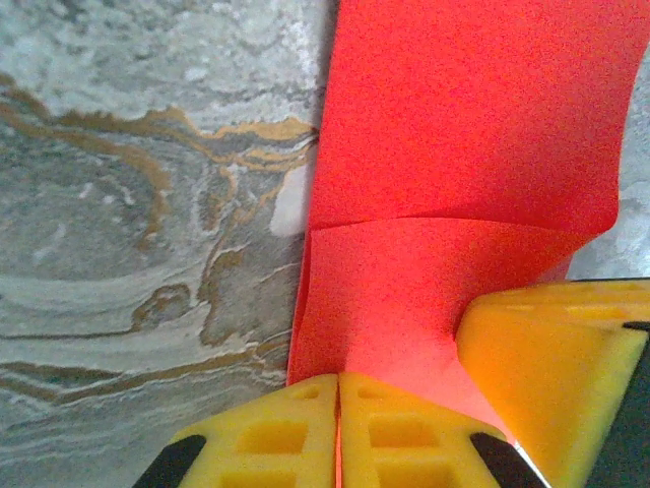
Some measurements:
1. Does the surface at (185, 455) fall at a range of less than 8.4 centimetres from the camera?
yes
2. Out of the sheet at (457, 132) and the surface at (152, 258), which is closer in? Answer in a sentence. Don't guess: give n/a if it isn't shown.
Of the sheet at (457, 132) and the surface at (152, 258), the shallower in depth is the surface at (152, 258).
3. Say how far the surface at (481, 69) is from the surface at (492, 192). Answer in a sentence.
The surface at (481, 69) and the surface at (492, 192) sit about 2.9 centimetres from each other.
